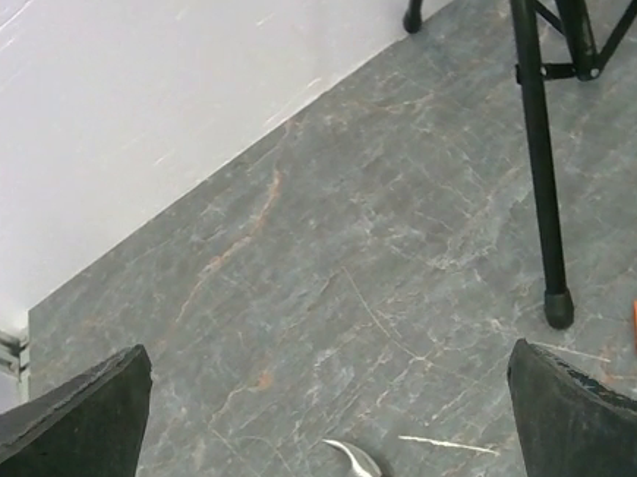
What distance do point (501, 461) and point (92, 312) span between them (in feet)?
1.506

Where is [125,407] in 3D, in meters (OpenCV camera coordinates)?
(-0.039, 0.035, 0.129)

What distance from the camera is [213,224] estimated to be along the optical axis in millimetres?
644

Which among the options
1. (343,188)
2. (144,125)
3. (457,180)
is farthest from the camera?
(144,125)

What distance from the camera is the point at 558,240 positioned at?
383 mm

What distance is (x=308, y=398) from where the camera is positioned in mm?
477

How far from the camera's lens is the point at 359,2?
61.5cm

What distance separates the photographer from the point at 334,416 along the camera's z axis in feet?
1.500

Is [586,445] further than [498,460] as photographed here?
No

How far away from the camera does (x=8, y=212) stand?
0.649 metres

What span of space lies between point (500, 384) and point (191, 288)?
31.9 cm

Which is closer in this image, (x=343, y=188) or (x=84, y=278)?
(x=343, y=188)

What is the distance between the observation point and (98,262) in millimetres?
713

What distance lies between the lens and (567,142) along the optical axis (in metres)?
0.479

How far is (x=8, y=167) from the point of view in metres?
0.618

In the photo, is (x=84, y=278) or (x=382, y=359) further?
(x=84, y=278)

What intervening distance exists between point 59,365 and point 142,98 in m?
0.285

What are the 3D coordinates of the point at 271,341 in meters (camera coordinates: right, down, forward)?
(-0.039, 0.086, 0.526)

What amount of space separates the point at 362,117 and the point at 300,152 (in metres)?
0.069

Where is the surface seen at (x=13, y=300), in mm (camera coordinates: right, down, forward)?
(-344, 71, 723)

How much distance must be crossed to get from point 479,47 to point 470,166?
13.4 centimetres

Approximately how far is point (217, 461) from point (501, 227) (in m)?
0.284

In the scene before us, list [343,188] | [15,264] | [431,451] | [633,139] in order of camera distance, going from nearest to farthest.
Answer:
[431,451]
[633,139]
[343,188]
[15,264]
